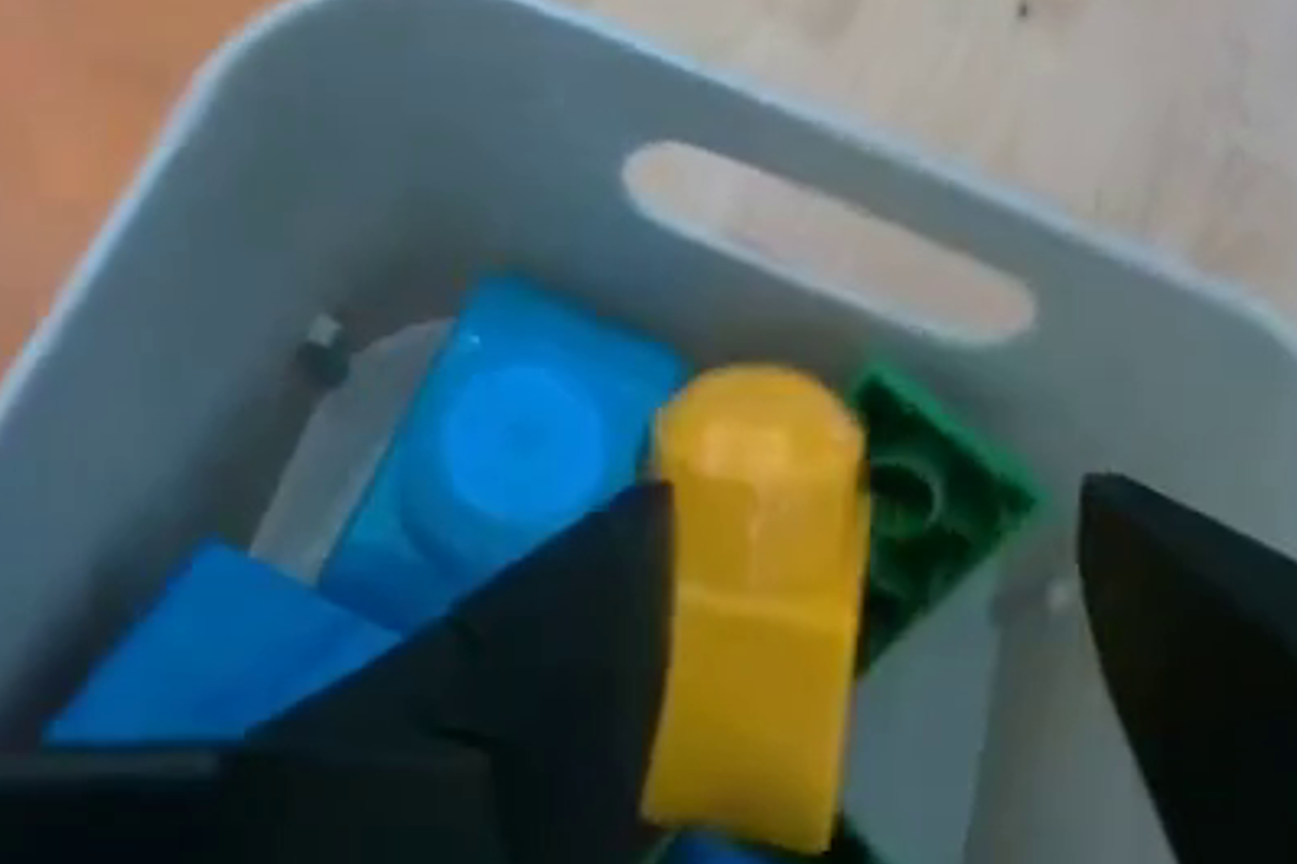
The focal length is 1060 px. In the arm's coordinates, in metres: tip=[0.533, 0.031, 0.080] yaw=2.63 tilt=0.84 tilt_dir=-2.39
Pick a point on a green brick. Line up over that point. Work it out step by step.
Green brick: pixel (920, 503)
Where the gripper would land: (806, 553)
Gap right in the image ≈ 0.021 m
Gap up in the image ≈ 0.010 m
Image right, in the arm's axes = (cos(yaw), sin(yaw)) = (cos(2.63), sin(2.63)) = (-0.872, 0.490)
Image up, in the arm's axes = (-sin(yaw), cos(yaw)) = (-0.490, -0.872)
Move = gap right × image right + gap up × image up = 0.021 × (-0.872, 0.490) + 0.010 × (-0.490, -0.872) = (-0.023, 0.002) m
Target = tip + move = (0.533, 0.031) + (-0.023, 0.002) = (0.510, 0.033) m
Distance to move = √((-0.023)² + 0.002²) = 0.023 m
Lined up before moving (within 0.02 m)? 0.023 ≥ 0.02, so no
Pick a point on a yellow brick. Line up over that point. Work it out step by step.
Yellow brick: pixel (764, 585)
Where the gripper would land: (806, 553)
Gap right in the image ≈ -0.005 m
Gap up in the image ≈ -0.004 m
Image right, in the arm's axes = (cos(yaw), sin(yaw)) = (cos(2.63), sin(2.63)) = (-0.872, 0.490)
Image up, in the arm's axes = (-sin(yaw), cos(yaw)) = (-0.490, -0.872)
Move = gap right × image right + gap up × image up = -0.005 × (-0.872, 0.490) + (-0.004) × (-0.490, -0.872) = (0.006, 0.001) m
Target = tip + move = (0.533, 0.031) + (0.006, 0.001) = (0.539, 0.032) m
Distance to move = √(0.006² + 0.001²) = 0.006 m
Lined up before moving (within 0.02 m)? 0.006 < 0.02, so yes
